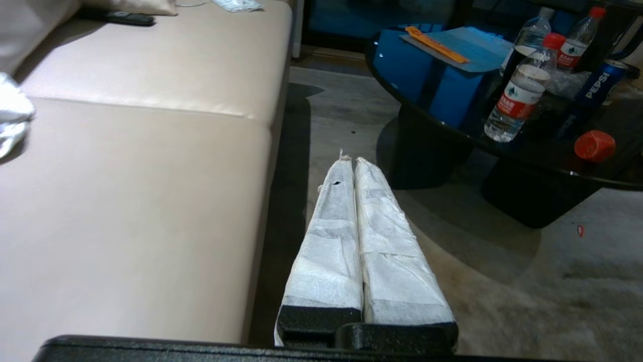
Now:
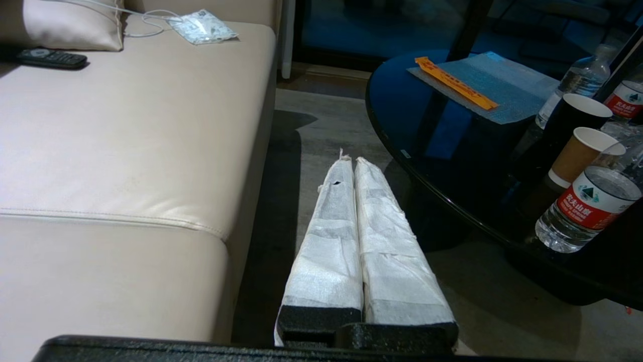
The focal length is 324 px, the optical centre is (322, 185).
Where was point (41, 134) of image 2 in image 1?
[135, 63]
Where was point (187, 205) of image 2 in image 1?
[242, 104]
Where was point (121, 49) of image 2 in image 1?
[176, 14]
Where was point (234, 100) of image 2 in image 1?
[266, 49]
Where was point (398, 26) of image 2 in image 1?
[396, 13]
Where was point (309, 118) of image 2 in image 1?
[316, 90]
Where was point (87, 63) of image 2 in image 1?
[154, 23]
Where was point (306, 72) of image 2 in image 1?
[312, 53]
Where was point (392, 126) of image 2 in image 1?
[385, 70]
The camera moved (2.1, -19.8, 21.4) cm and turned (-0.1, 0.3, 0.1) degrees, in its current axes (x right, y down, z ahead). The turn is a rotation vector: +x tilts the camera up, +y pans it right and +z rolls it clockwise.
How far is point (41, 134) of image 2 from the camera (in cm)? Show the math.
Same point in image 1: (135, 63)
Lens distortion: small
With the camera's turn undone = (135, 63) rotated by (0.1, -0.3, -0.1) degrees = (132, 62)
Disparity in x = 132 - 41 = 91 px
Pixels from centre = 132 - 322 = -190 px
Depth = (focal length * move right - pixels from centre * move ahead) / disparity = (324 * 2.1 - (-190) * 21.4) / 91 = (680.4 - (-4066)) / 91 = 4746.4 / 91 = 52.2 cm
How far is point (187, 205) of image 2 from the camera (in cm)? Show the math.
Same point in image 1: (242, 104)
Lens distortion: small
With the camera's turn undone = (242, 104) rotated by (0.1, -0.3, -0.1) degrees = (240, 103)
Disparity in y = 103 - 205 = -102 px
Pixels from centre = 103 - 185 = -82 px
Depth = (focal length * move down - pixels from centre * move ahead) / disparity = (324 * (-19.8) - (-82) * 21.4) / (-102) = (-6415.2 - (-1754.8)) / (-102) = -4660.4 / (-102) = 45.7 cm
